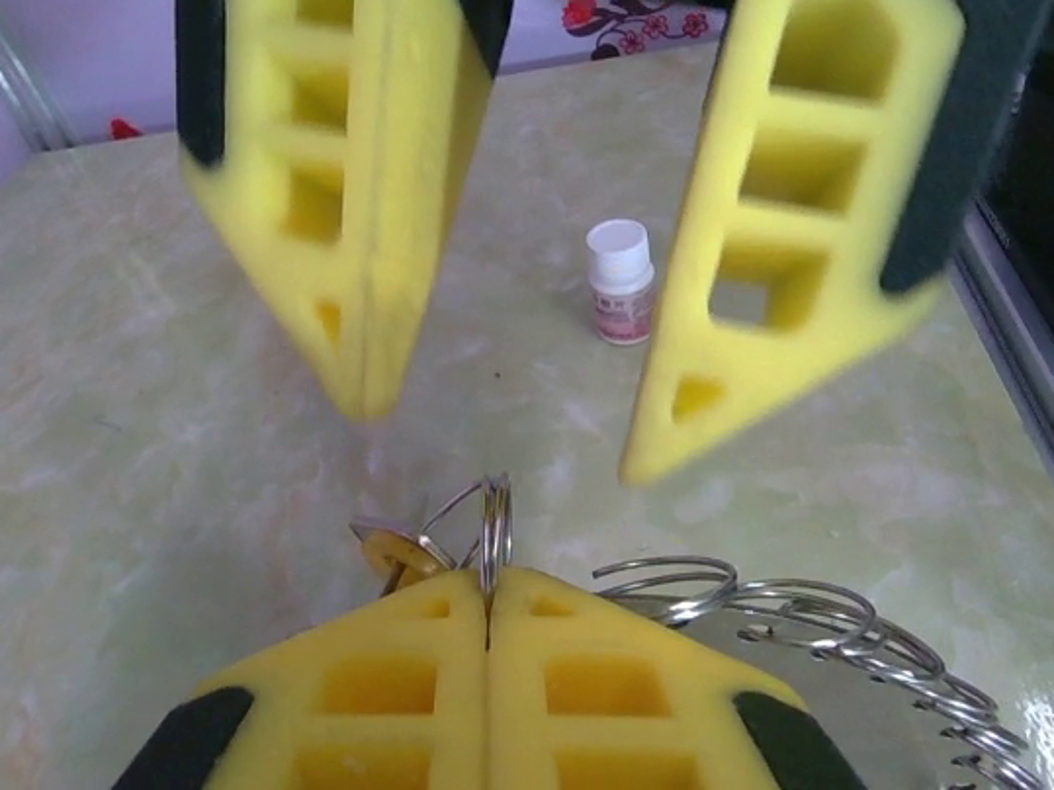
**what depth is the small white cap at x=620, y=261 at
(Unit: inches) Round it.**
Roughly 13 in from the viewpoint.

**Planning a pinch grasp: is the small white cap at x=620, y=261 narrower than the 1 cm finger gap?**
No

